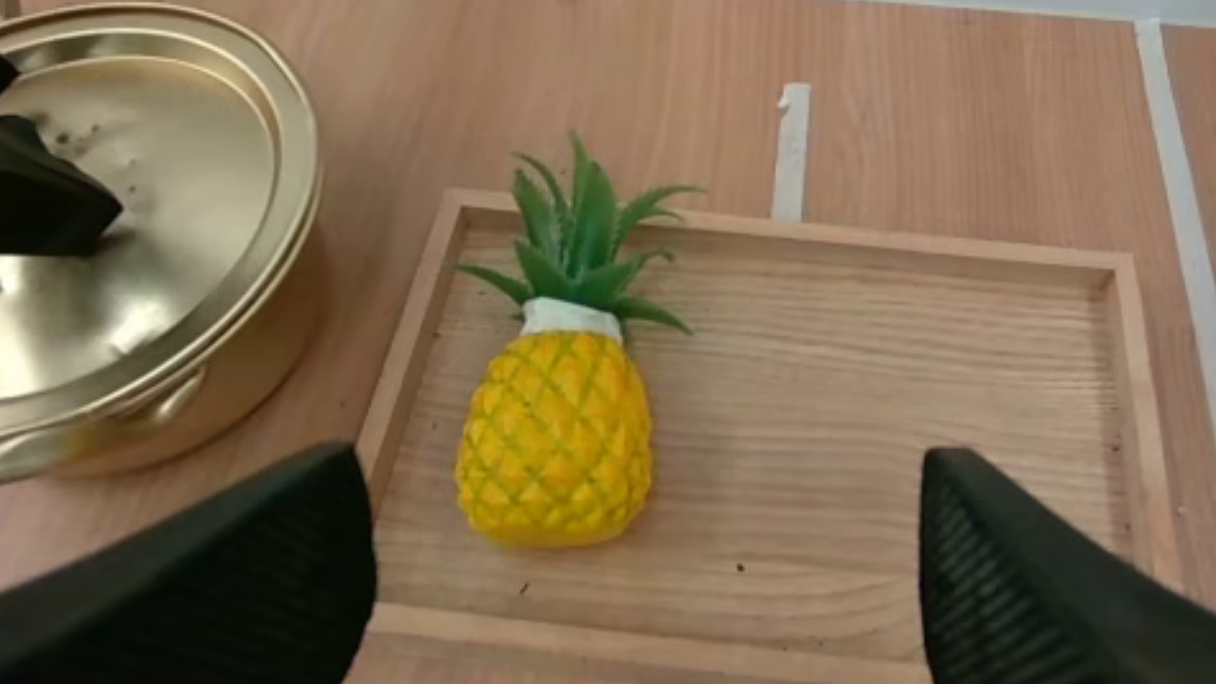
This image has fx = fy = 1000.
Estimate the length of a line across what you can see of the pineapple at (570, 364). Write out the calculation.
Physical size ≈ 12.6 cm
Edge pixels: (560, 544), (583, 145)
Size in the image = √((583 - 560)² + (544 - 145)²) = 400 px
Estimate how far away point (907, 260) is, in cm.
36.9
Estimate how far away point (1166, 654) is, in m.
0.068
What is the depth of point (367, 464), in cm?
31.2
